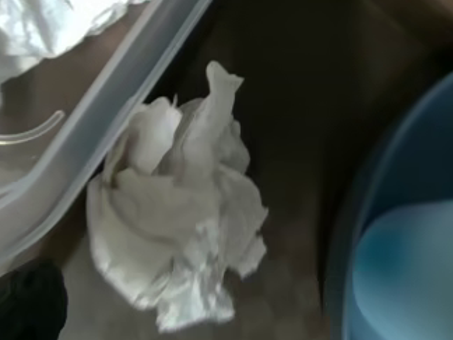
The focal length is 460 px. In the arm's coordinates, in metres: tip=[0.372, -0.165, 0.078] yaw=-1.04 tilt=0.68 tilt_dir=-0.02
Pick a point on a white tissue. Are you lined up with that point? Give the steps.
White tissue: at (174, 204)
Where the gripper would land if lowered vertically: (205, 248)
Error right in the image ~ -0.009 m
Error up in the image ~ 0.012 m
Image right, in the arm's axes = (cos(yaw), sin(yaw)) = (cos(-1.04), sin(-1.04)) = (0.506, -0.862)
Image up, in the arm's axes = (-sin(yaw), cos(yaw)) = (0.862, 0.506)
Move = error right * image right + error up * image up = -0.009 * (0.506, -0.862) + 0.012 * (0.862, 0.506) = (0.006, 0.014) m
Goal = tip + move = (0.372, -0.165) + (0.006, 0.014) = (0.378, -0.151) m
Distance to move = sqrt(0.006**2 + 0.014**2) = 0.015 m
Lined up (within 0.02 m)? 0.015 < 0.02, so yes
